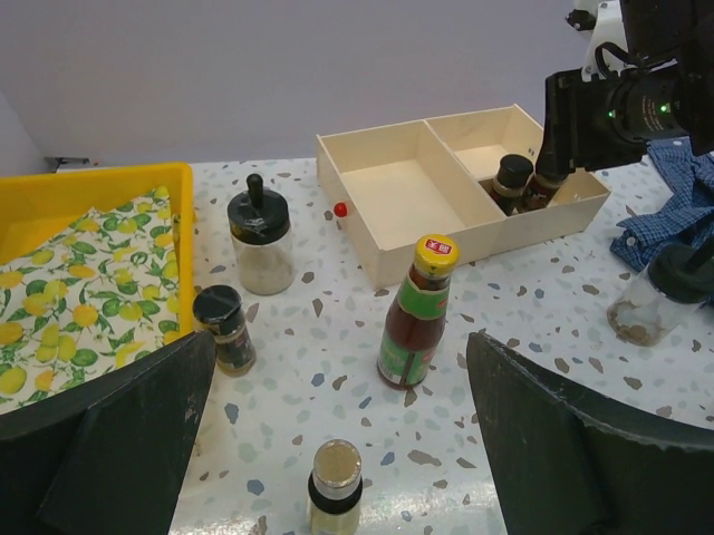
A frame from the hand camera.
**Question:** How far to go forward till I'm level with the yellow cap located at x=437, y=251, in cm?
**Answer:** Around 13.8 centimetres forward.

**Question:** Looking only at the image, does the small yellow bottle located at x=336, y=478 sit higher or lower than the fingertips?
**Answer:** The small yellow bottle located at x=336, y=478 is lower in the image.

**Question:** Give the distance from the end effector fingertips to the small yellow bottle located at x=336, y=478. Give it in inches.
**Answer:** Around 5.4 inches to the small yellow bottle located at x=336, y=478.

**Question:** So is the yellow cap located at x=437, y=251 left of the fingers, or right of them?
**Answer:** Right, that's it.

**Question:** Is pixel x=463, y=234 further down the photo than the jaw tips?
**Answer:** No.

